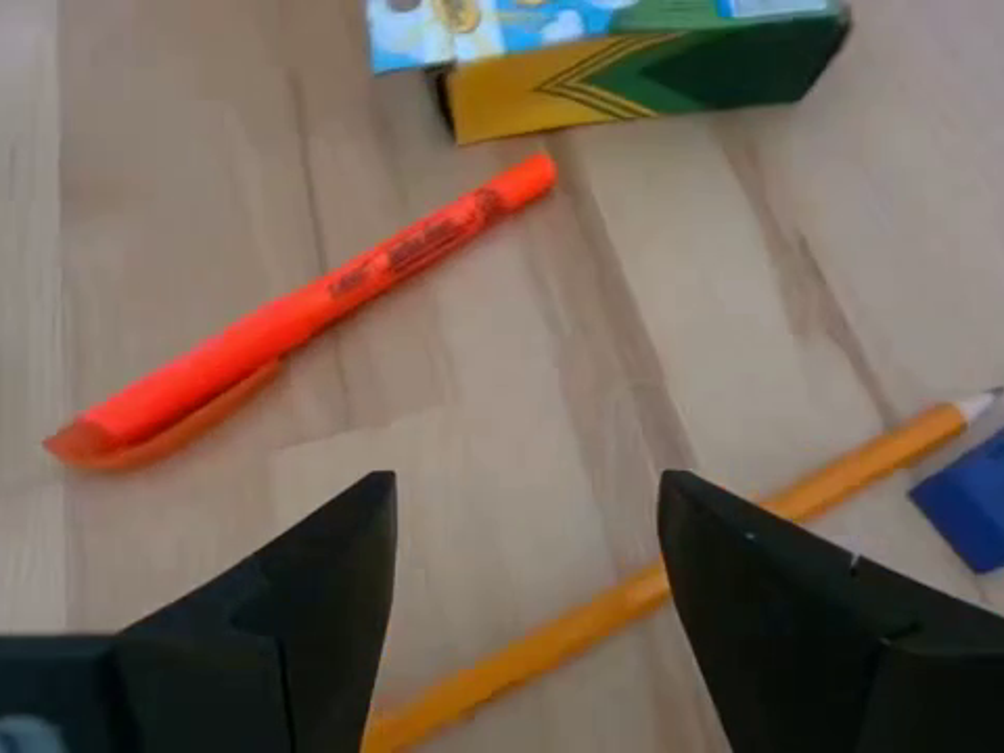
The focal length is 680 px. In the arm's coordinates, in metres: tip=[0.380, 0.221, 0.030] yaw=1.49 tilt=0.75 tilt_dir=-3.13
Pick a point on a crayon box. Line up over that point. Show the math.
Crayon box: pixel (628, 49)
Spot straight below the gripper: (523, 532)
Offset right in the image: about 0.029 m
Offset up in the image: about 0.113 m
Image right, in the arm's axes = (cos(yaw), sin(yaw)) = (cos(1.49), sin(1.49)) = (0.081, 0.997)
Image up, in the arm's axes = (-sin(yaw), cos(yaw)) = (-0.997, 0.081)
Move = offset right * image right + offset up * image up = 0.029 * (0.081, 0.997) + 0.113 * (-0.997, 0.081) = (-0.110, 0.038) m
New position = tip + move = (0.380, 0.221) + (-0.110, 0.038) = (0.270, 0.259) m
Distance to move = sqrt((-0.110)^2 + 0.038^2) = 0.116 m
Lined up before moving (within 0.02 m)? 0.116 >= 0.02, so no
